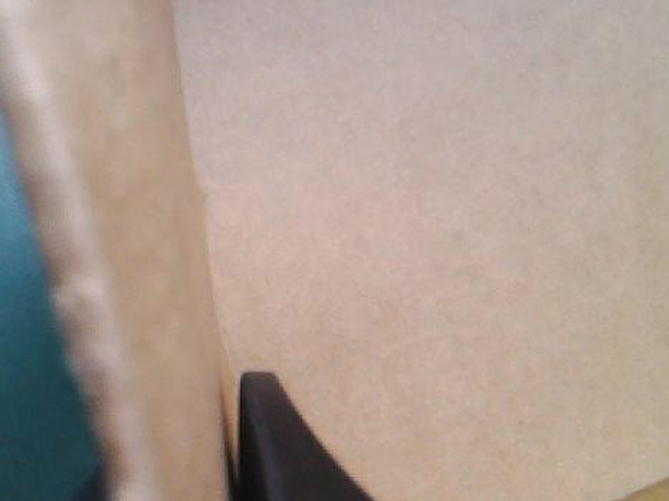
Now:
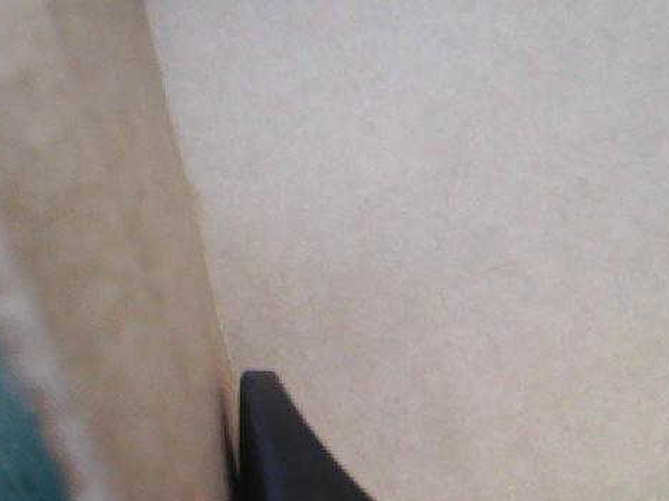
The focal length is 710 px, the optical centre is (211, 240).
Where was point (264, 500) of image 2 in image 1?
on the gripper
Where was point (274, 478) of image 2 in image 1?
on the gripper
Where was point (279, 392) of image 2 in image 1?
on the gripper
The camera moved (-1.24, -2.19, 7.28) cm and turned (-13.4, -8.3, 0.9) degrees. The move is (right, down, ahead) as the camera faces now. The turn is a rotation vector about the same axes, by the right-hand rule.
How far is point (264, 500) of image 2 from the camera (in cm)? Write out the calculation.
Same point in image 1: it moves with the camera, so can't triangulate
Depth by eye: about 8.3 cm
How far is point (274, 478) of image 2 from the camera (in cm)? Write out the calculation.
Same point in image 1: it moves with the camera, so can't triangulate
Depth by eye: about 8.4 cm
